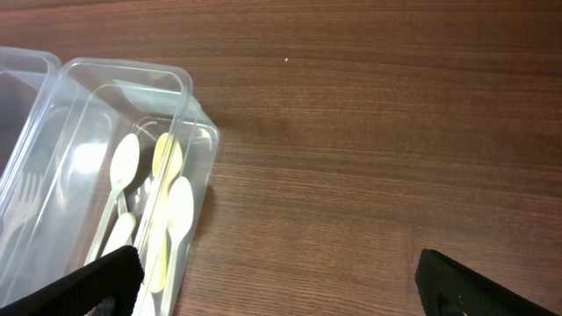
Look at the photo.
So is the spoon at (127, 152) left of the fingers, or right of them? left
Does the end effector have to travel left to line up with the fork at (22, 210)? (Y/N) Y
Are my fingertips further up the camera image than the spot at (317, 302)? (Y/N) Y
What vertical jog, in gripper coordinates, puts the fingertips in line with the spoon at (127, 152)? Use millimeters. down by 51 mm
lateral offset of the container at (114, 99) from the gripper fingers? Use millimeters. left by 175 mm
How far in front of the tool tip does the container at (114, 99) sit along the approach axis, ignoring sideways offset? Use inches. approximately 8.8 in
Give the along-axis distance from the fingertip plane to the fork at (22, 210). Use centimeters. approximately 13.4 cm
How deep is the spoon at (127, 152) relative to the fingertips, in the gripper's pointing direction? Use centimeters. approximately 20.6 cm
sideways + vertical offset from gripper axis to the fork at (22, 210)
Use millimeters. left by 228 mm, down by 76 mm
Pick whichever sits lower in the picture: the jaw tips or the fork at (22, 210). the jaw tips
